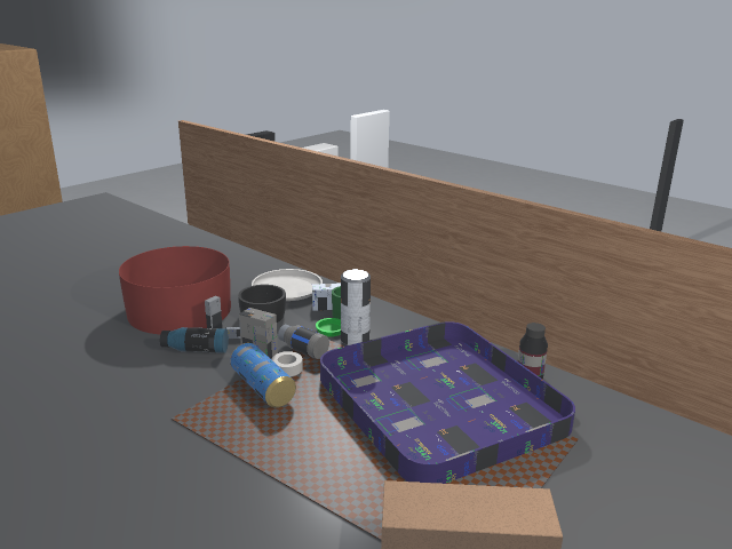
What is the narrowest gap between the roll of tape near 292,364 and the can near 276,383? ~1.0 centimeters
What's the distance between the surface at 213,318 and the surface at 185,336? ~6.6 centimeters
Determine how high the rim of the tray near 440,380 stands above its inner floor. ~3.4 centimeters
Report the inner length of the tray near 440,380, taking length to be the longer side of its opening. ~32.2 centimeters
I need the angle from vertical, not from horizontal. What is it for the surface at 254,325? ~1 deg
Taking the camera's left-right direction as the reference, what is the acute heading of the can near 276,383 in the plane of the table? ~55 deg
